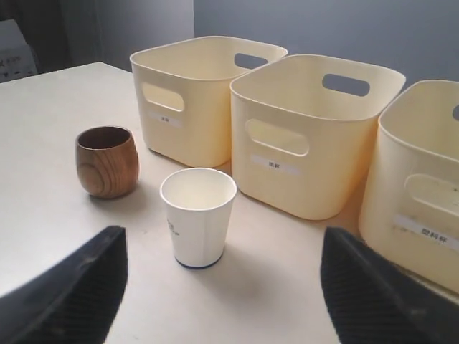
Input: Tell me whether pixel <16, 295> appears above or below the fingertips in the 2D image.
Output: Pixel <16, 295> appears below the fingertips in the 2D image.
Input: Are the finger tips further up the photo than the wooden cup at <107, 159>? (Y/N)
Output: N.
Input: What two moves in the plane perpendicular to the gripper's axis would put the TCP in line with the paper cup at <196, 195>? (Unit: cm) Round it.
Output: The gripper should go 3cm left and 10cm down.
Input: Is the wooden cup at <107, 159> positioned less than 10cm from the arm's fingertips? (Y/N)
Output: N
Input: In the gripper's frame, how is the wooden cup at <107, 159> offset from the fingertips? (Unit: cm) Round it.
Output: It's 14cm left, 8cm down and 29cm forward.
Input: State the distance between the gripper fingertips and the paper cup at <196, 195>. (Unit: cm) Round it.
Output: 27cm in a straight line.
